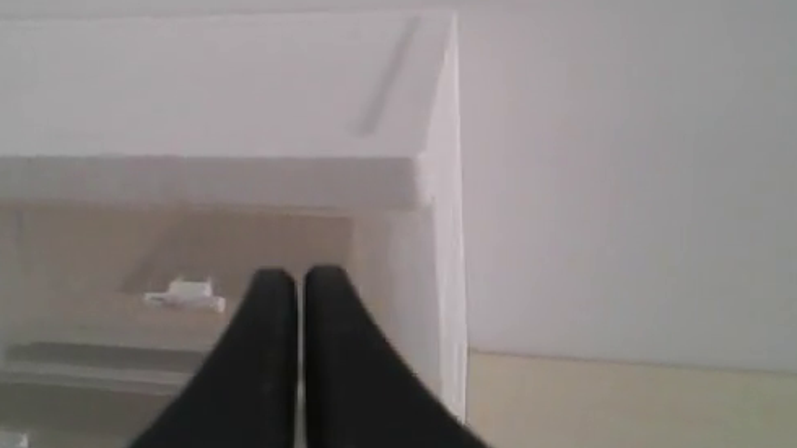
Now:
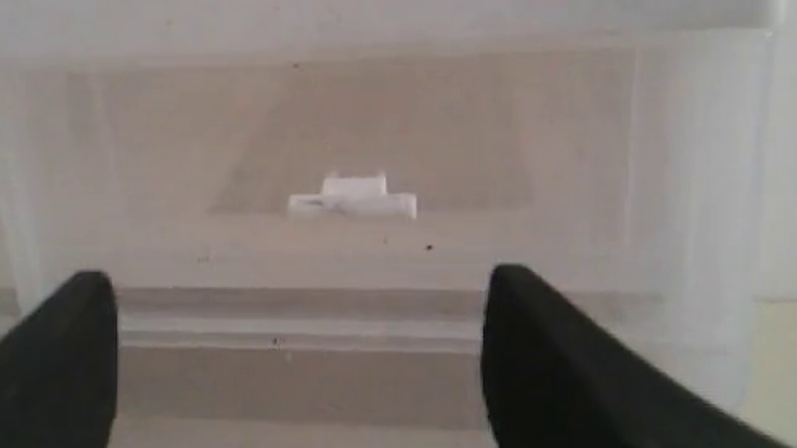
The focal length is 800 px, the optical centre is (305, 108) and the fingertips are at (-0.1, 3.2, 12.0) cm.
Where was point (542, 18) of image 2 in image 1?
[292, 197]
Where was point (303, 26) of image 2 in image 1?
[151, 191]
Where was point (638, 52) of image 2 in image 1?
[354, 218]
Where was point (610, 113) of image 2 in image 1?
[346, 251]
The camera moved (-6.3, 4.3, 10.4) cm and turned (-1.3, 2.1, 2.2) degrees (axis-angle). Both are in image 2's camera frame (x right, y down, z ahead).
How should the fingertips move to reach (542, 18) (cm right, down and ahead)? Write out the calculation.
In image 1: (292, 197)
Lens distortion: small
Without the rotation = (292, 197) rotated by (1.3, -2.1, -2.2) degrees = (266, 180)
Parallax in x = 266 - 542 = -276 px
Pixels from centre = 266 - 305 = -39 px
Depth = (focal length × move right - pixels from centre × move ahead) / parallax = (800 × (-6.3) - (-39) × 10.4) / (-276) = (-5040 - (-405.6)) / (-276) = -4634.4 / (-276) = 16.8 cm
Right of the camera = (x - centre x) × depth / focal length = (542 - 305) × 16.8 / 800 = 5.0 cm
Down from the camera = (y - centre y) × depth / focal length = (18 - 108) × 16.8 / 800 = -1.9 cm
Offset = (right, down, depth) - fingertips = (5.0, -1.9, 16.8) - (-0.1, 3.2, 12.0) = (5.1, -5.1, 4.8) cm
Between the fingers? no
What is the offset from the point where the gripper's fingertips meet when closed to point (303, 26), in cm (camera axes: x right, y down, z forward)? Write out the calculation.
In image 1: (151, 191)
Lens distortion: small
Without the rotation = (151, 191) rotated by (1.3, -2.1, -2.2) degrees = (124, 180)
Parallax in x = 124 - 303 = -179 px
Pixels from centre = 124 - 305 = -181 px
Depth = (focal length × move right - pixels from centre × move ahead) / parallax = (800 × (-6.3) - (-181) × 10.4) / (-179) = (-5040 - (-1882.4)) / (-179) = -3157.6 / (-179) = 17.6 cm
Right of the camera = (x - centre x) × depth / focal length = (303 - 305) × 17.6 / 800 = 0.0 cm
Down from the camera = (y - centre y) × depth / focal length = (26 - 108) × 17.6 / 800 = -1.8 cm
Offset = (right, down, depth) - fingertips = (0.0, -1.8, 17.6) - (-0.1, 3.2, 12.0) = (0.1, -5.0, 5.6) cm
Between the fingers? no
